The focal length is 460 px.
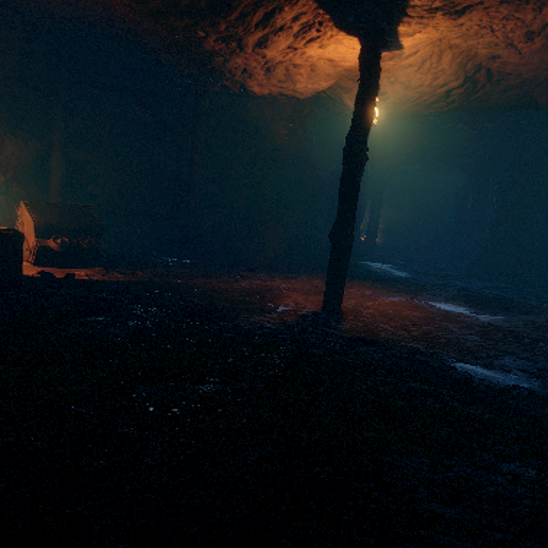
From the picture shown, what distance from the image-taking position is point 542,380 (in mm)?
5850

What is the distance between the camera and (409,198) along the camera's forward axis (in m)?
26.9

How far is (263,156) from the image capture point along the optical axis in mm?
14451

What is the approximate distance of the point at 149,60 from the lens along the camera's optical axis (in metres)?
11.1

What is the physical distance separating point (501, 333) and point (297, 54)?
652 centimetres

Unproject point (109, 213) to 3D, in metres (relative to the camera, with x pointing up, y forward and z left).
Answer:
(1.61, 12.42, 4.46)

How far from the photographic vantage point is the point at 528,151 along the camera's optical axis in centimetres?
1675

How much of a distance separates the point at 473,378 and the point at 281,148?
32.8 feet

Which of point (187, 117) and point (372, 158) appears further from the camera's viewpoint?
point (372, 158)

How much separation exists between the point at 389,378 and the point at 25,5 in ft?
34.1

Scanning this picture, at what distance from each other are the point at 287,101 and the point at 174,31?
5653 mm

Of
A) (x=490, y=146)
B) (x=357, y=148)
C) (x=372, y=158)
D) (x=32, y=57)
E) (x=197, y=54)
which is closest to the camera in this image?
(x=357, y=148)

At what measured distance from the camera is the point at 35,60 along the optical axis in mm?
11294

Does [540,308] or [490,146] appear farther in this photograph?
[490,146]

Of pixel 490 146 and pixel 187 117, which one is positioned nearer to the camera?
pixel 187 117

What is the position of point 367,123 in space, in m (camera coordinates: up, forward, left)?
(2.51, 8.04, -1.56)

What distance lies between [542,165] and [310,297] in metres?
11.7

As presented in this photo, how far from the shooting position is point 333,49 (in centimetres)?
942

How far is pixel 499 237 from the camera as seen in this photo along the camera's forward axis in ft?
56.8

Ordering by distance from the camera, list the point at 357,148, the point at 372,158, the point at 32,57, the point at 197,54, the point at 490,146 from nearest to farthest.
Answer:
the point at 357,148, the point at 197,54, the point at 32,57, the point at 490,146, the point at 372,158

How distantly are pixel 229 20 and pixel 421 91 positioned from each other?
18.6 ft

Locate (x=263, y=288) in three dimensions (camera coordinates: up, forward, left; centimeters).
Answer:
(-33, 987, 23)

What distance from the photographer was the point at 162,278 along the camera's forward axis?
9521mm
